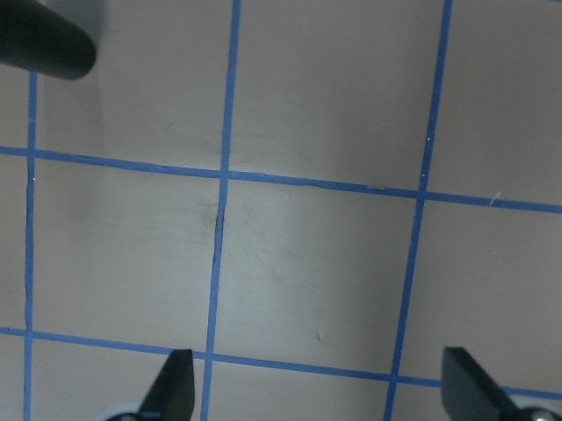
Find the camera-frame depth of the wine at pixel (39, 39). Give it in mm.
385 mm
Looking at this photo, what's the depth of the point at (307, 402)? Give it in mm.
532 mm
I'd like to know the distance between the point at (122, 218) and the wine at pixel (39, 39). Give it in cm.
21.5 cm
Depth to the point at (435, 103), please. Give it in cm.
47.7 cm
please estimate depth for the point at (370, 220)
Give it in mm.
498 mm
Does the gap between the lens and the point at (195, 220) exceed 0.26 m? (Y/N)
Y
